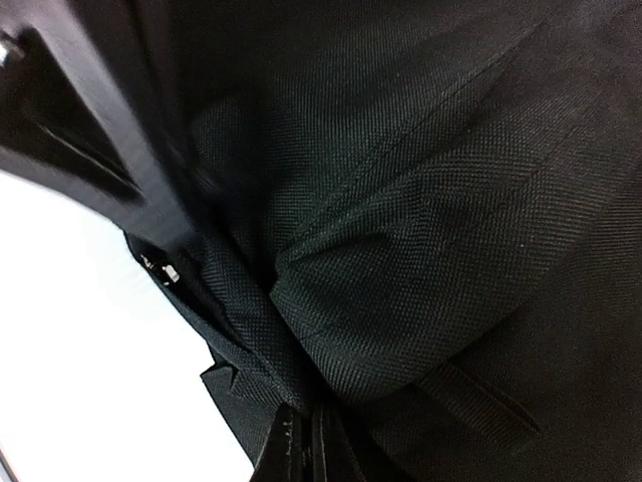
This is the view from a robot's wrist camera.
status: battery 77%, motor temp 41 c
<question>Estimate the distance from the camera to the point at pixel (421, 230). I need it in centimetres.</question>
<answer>9.8 cm or so.</answer>
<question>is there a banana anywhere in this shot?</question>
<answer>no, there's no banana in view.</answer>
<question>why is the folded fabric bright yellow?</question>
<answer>it isn't yellow, it's black.</answer>
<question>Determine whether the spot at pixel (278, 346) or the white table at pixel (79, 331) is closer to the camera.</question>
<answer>The spot at pixel (278, 346) is the nearer one.</answer>
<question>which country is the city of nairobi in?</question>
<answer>nairobi is in kenya.</answer>
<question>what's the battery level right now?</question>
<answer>77%</answer>
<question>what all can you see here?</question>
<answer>i can see a lot of dark, folded fabric, a plain white surface, and dark gripper parts at the edges.</answer>
